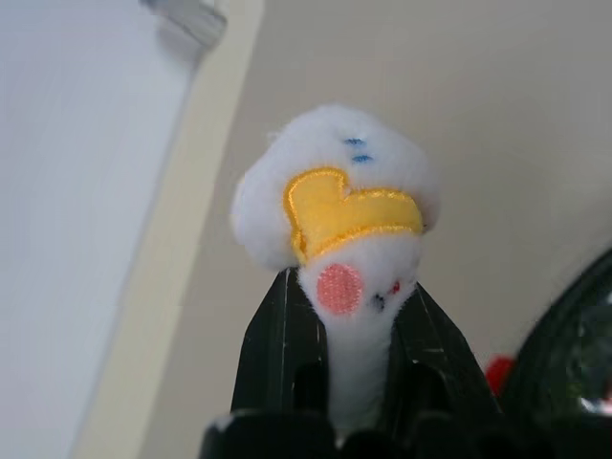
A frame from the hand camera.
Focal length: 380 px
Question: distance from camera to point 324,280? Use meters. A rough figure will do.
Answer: about 0.06m

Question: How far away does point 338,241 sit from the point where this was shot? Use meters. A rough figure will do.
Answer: about 0.06m

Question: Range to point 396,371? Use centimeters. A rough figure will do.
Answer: about 6cm

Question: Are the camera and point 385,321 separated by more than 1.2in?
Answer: yes

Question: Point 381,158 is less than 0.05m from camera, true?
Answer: no

